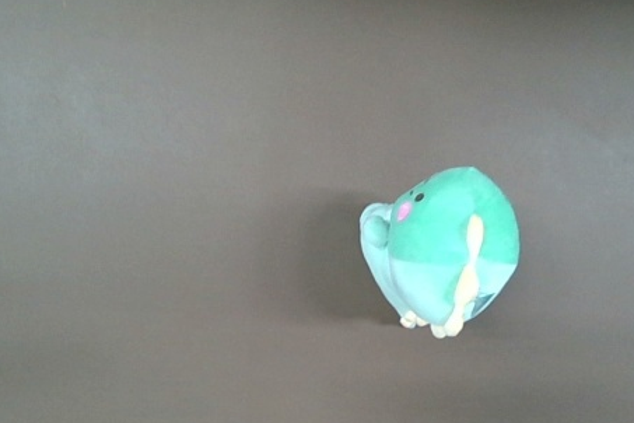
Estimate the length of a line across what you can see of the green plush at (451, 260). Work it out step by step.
Actual size ≈ 11.1 cm
Edge pixels: (416, 185), (476, 314)
Apparent size = √((476 − 416)² + (314 − 185)²) = 142 px
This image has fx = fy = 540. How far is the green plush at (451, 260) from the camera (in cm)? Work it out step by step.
Depth = focal length × actual size / apparent size = 540 × 11.1 / 142 = 42.2 cm
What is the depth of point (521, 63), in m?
0.575
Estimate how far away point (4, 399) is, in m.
0.566
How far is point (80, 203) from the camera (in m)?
0.556
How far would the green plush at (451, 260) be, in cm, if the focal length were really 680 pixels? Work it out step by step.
Depth = focal length × actual size / apparent size = 680 × 11.1 / 142 = 53.2 cm
